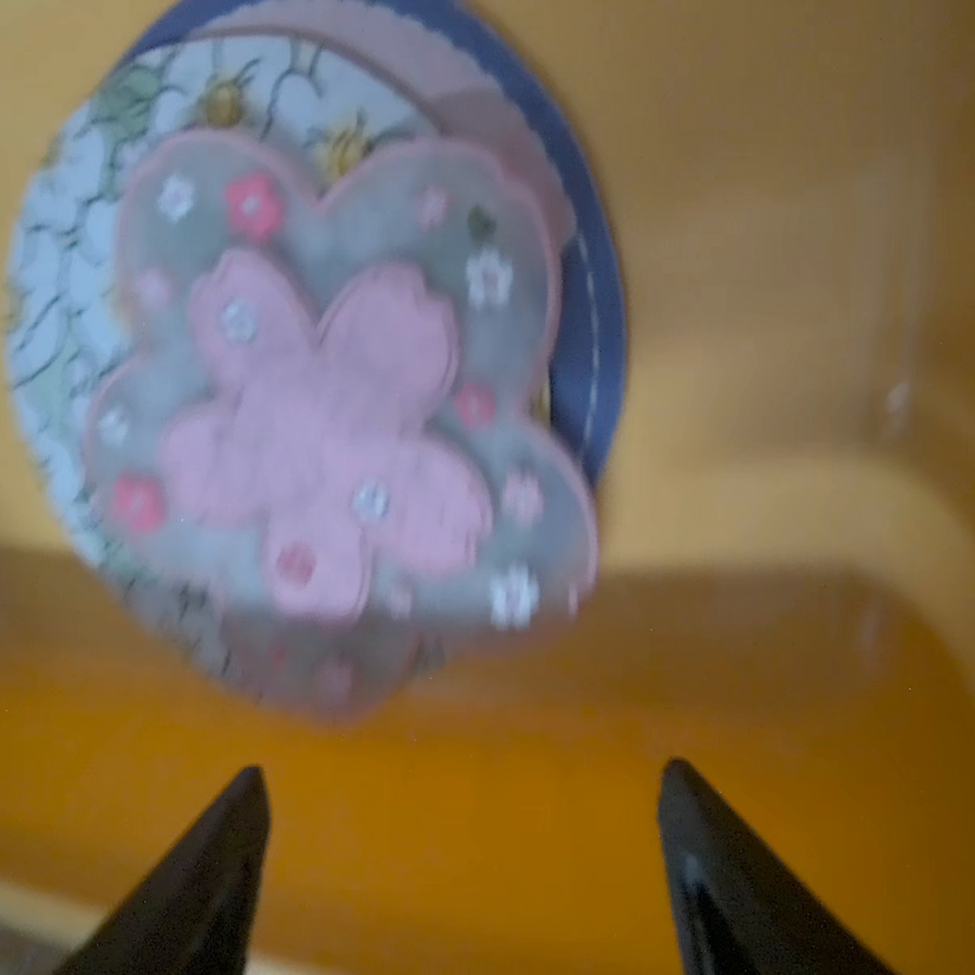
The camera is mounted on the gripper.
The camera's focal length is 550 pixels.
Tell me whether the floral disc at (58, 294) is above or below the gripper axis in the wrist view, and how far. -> 2.4 inches up
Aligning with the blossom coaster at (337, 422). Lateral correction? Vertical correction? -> 1.2 inches left, 1.3 inches up
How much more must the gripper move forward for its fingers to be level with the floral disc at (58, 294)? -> 4.5 inches
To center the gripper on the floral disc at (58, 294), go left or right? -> left
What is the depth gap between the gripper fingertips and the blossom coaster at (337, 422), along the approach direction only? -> 3.2 inches
